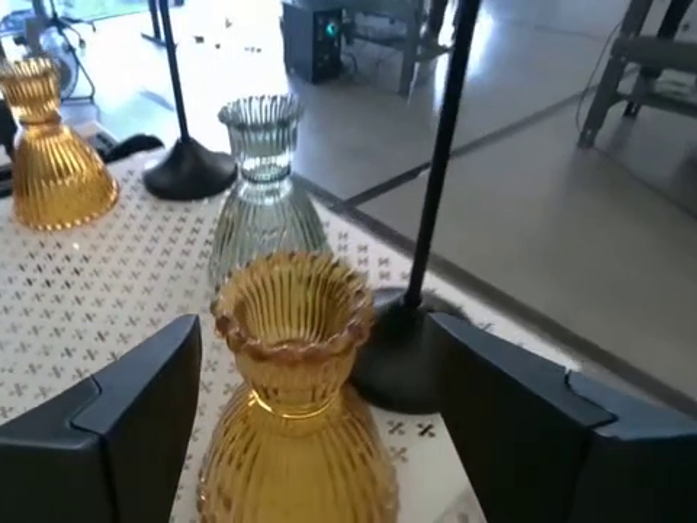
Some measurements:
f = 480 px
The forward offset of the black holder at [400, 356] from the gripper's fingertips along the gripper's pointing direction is 6.8 cm.
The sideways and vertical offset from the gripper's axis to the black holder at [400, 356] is 3.6 cm to the right and 4.6 cm down.
